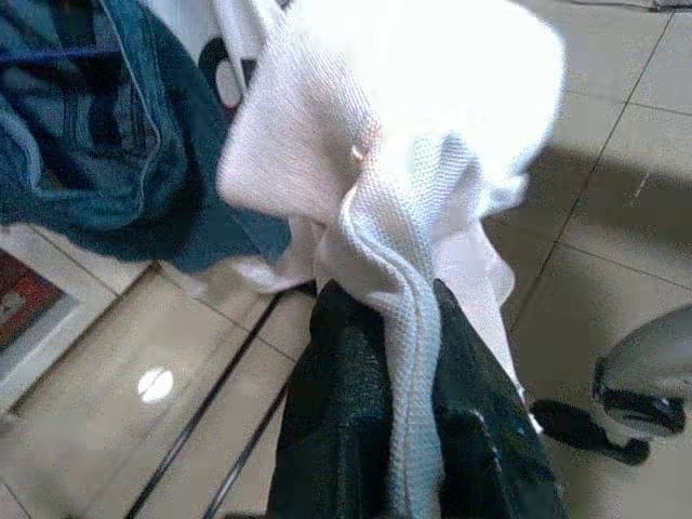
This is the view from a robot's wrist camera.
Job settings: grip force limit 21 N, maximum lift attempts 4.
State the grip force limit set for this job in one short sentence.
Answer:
The grip force limit is 21 N.
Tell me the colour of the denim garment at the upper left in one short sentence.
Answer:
The denim garment is blue.
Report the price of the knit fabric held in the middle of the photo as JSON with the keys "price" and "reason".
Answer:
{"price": null, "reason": "The photo doesn't show what the fabric cost, so I can't tell."}
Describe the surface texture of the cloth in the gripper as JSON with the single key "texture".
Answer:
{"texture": "ribbed knit"}
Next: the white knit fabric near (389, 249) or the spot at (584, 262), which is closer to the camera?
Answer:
The white knit fabric near (389, 249)
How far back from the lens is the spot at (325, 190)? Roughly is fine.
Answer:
9 centimeters
